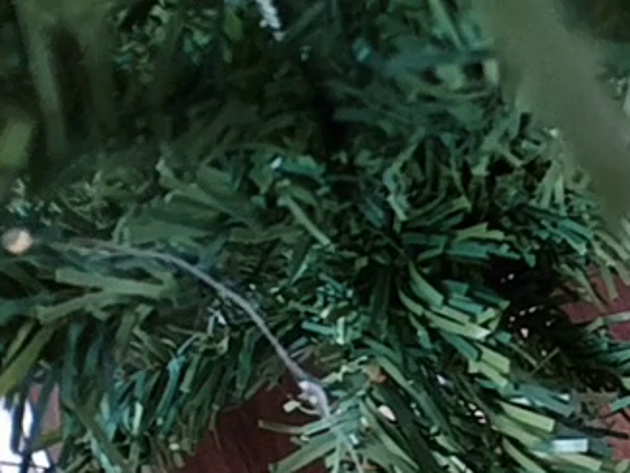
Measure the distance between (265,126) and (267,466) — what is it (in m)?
0.28

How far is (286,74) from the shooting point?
0.283 feet

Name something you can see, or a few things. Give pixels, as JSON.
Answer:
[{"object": "wire", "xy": [240, 304]}]

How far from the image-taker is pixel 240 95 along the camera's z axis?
84 mm

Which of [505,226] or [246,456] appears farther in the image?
[246,456]

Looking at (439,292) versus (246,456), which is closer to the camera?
(439,292)

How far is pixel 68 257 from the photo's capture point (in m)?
0.09

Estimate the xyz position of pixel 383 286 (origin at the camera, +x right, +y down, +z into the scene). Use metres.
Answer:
(0.014, 0.010, 0.135)

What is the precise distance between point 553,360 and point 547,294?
0.02 m

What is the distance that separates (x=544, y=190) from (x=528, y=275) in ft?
0.07

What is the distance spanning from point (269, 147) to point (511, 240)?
0.07 metres

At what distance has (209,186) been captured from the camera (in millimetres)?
94

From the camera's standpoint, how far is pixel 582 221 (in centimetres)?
13.3

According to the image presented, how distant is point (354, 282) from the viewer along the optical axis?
134 mm

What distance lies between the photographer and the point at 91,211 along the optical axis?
8.6 cm

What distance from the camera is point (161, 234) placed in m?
0.09

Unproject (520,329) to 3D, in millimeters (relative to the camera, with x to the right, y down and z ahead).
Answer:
(41, 19, 127)
